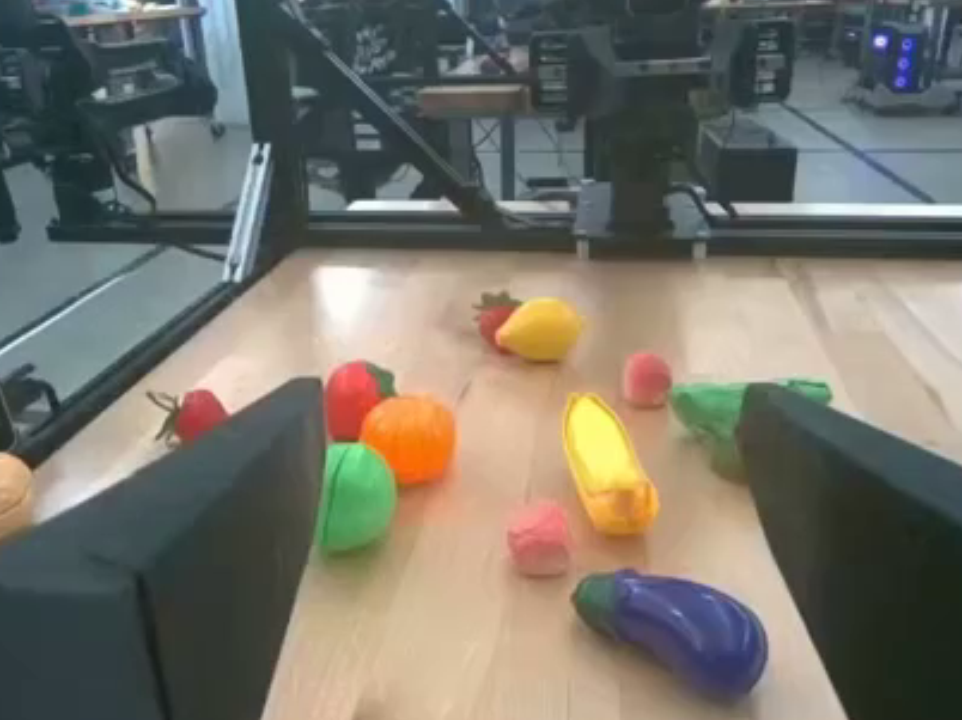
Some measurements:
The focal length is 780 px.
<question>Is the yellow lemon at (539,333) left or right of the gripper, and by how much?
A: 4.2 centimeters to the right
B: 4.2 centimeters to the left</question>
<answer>A: 4.2 centimeters to the right</answer>
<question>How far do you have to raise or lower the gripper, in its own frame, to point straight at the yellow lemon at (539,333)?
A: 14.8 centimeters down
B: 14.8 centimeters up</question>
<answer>A: 14.8 centimeters down</answer>
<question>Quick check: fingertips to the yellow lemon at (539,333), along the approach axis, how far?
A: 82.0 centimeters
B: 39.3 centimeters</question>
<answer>B: 39.3 centimeters</answer>
